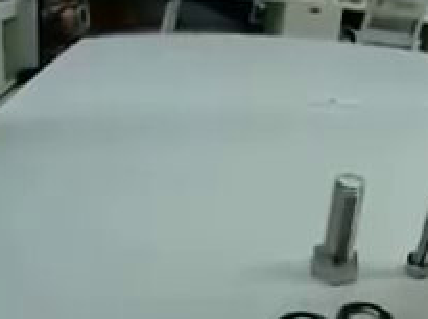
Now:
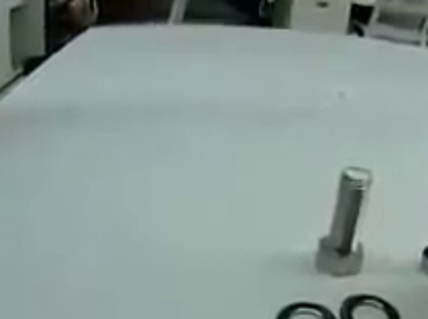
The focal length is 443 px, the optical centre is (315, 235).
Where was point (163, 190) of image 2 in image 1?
[157, 201]
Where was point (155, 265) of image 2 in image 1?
[150, 277]
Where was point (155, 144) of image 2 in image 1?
[148, 155]
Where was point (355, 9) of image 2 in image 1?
[347, 14]
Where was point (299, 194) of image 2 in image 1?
[293, 203]
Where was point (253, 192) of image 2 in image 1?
[247, 202]
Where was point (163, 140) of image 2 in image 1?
[157, 151]
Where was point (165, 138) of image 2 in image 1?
[159, 149]
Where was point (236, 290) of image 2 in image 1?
[232, 301]
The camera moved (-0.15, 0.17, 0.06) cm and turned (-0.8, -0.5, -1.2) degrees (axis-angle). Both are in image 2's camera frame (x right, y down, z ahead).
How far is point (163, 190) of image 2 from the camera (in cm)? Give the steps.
In image 1: (157, 201)
Lens distortion: too large to triangulate
Depth by eye ≈ 33.9 cm
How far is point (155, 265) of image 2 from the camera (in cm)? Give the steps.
In image 1: (150, 277)
Lens distortion: too large to triangulate
Depth by eye ≈ 26.6 cm
